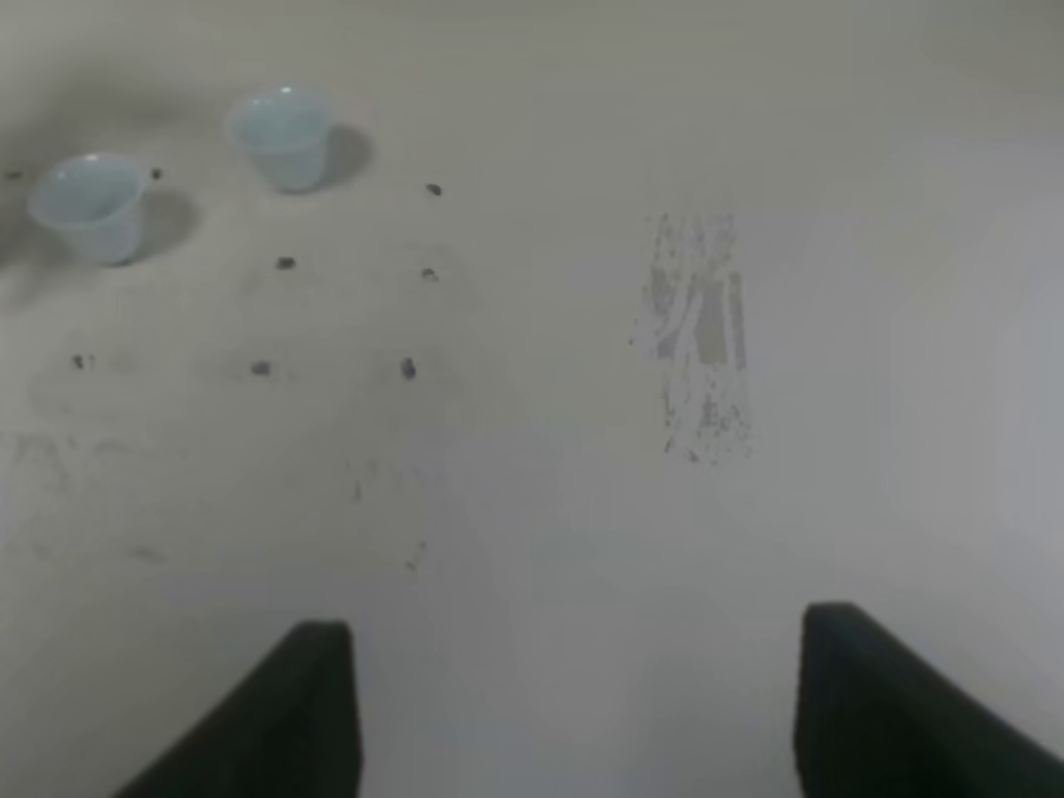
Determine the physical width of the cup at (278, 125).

2.2 inches, roughly.

